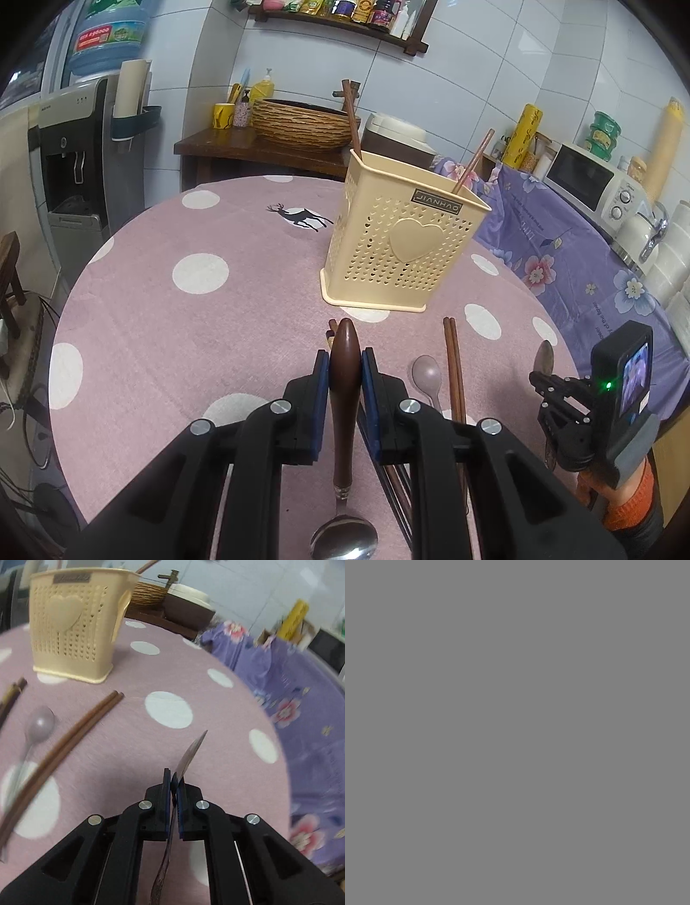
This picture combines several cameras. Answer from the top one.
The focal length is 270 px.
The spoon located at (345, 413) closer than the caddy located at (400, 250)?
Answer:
Yep
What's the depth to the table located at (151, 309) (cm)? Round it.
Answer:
About 21 cm
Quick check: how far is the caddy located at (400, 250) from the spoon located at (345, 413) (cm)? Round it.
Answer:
About 18 cm
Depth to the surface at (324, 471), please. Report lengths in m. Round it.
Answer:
About 0.16 m
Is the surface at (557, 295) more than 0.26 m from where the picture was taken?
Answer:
Yep
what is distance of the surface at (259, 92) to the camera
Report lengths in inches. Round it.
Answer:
About 33 in
